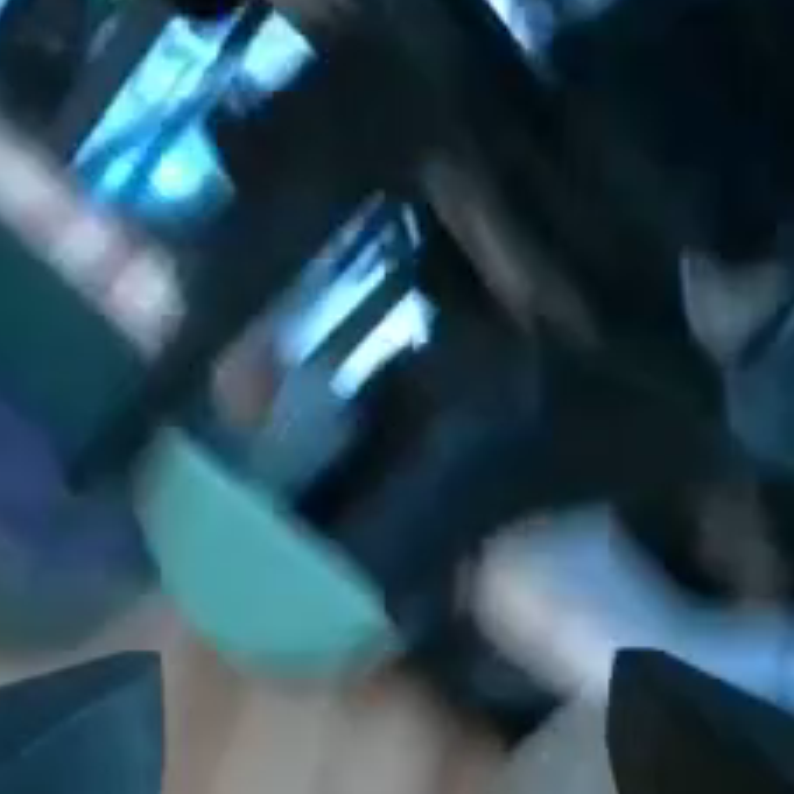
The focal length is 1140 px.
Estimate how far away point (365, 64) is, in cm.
17.6
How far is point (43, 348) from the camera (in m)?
0.52
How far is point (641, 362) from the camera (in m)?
0.19
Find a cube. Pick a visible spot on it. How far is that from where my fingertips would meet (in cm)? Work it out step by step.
Where the fingertips would meet: pixel (389, 706), depth ≈ 11.0 cm
Cube: pixel (257, 568), depth ≈ 16.5 cm
Forward = object depth - fingertip depth = 16.5 - 11.0 = 5.5 cm
Right of the fingertips ≈ -1.4 cm
Down from the fingertips ≈ -1.0 cm
Straight-line distance = sqrt(forward^2 + right^2 + down^2) = sqrt(5.5^2 + (-1.4)^2 + (-1.0)^2) = 5.8 cm
